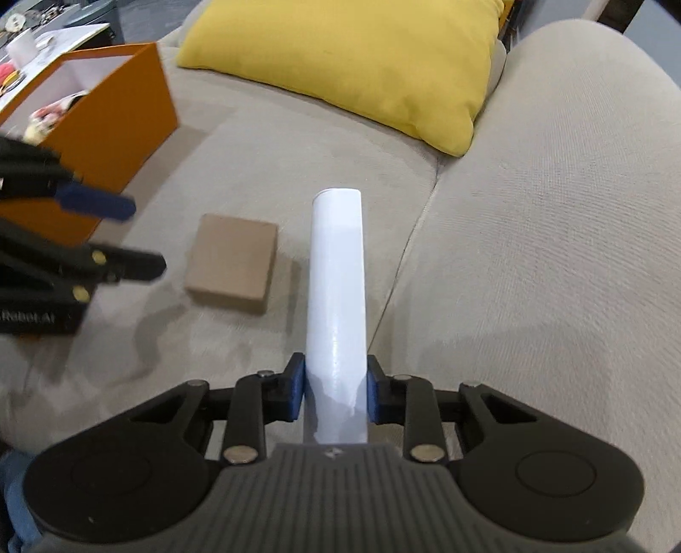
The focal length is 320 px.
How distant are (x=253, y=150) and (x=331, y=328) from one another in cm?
27.1

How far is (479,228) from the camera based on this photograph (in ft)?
0.695

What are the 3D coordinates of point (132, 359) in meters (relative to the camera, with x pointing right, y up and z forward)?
(-0.181, -0.056, 0.223)

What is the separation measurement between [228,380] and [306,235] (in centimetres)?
14.5

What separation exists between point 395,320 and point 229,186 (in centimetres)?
20.9

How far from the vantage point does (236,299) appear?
223 mm

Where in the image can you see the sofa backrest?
(553, 213)

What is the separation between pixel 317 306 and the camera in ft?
0.441

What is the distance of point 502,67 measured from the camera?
309mm

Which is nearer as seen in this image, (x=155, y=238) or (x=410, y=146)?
(x=155, y=238)

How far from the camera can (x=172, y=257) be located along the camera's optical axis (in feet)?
0.855

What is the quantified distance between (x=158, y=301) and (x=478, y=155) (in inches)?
12.89

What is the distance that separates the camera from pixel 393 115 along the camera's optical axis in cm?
33.0

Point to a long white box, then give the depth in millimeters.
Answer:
[337,294], 135 millimeters

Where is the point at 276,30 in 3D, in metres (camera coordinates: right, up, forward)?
(-0.083, 0.312, 0.278)

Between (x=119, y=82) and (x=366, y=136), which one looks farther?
(x=366, y=136)

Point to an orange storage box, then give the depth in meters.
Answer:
(107, 123), 0.208 meters

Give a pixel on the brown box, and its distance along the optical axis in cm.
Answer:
(232,262), 21.6 cm

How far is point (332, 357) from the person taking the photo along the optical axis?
0.125m

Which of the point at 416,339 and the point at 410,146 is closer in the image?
the point at 416,339

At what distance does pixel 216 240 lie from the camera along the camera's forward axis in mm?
219
